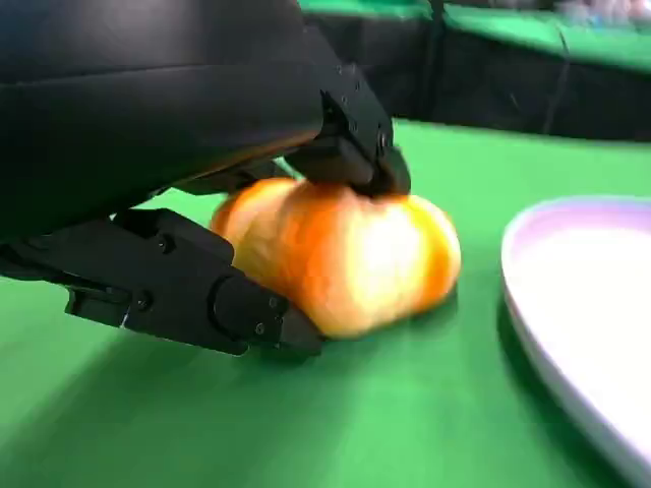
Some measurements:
- Need to know the nearer one: the spot at (253, 57) or the roll at (342, 255).
(A) the roll at (342, 255)
(B) the spot at (253, 57)
- (B) the spot at (253, 57)
- How far from the camera would you say the spot at (161, 166) is?
(A) 3.4 cm
(B) 6.1 cm
(C) 1.9 cm
- (B) 6.1 cm
- How long would a straight line from the roll at (342, 255) to the spot at (253, 57) be?
(A) 6.5 cm
(B) 10.1 cm
(C) 15.7 cm
(D) 4.2 cm
- (A) 6.5 cm
- i need the depth for the spot at (339, 272)
(A) 18.4 cm
(B) 12.2 cm
- (B) 12.2 cm
- closest to cam between the spot at (497, 282) and the spot at (616, 326)?
(A) the spot at (616, 326)
(B) the spot at (497, 282)
- (A) the spot at (616, 326)
- Which sits closer to the camera, the spot at (557, 253) or the spot at (438, 334), in this frame?
(A) the spot at (438, 334)
(B) the spot at (557, 253)
- (A) the spot at (438, 334)
- I need the actual distance from the spot at (438, 334) to the spot at (557, 253), not the on-screen one.
(A) 2.9 cm
(B) 5.1 cm
(C) 8.8 cm
- (C) 8.8 cm
